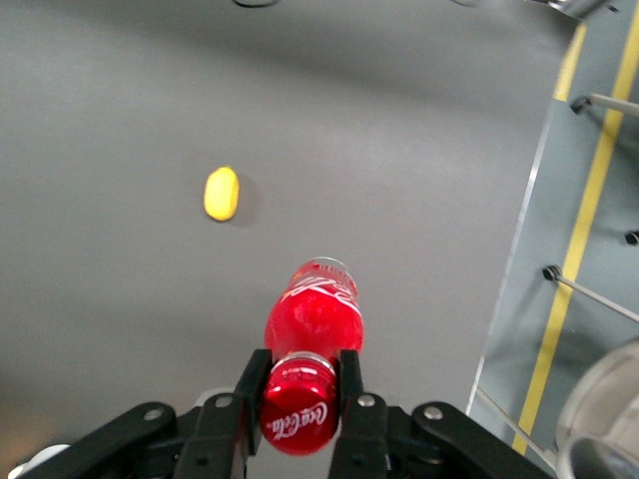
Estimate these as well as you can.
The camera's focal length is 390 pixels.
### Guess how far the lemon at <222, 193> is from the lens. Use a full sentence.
The camera is separated from the lemon at <222, 193> by 0.608 m.

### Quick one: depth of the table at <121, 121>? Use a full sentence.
The camera is separated from the table at <121, 121> by 0.645 m.

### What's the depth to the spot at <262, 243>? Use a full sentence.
The spot at <262, 243> sits 0.661 m from the camera.

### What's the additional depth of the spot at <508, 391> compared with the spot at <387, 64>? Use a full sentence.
The difference in camera distance, the spot at <508, 391> minus the spot at <387, 64>, is 0.867 m.

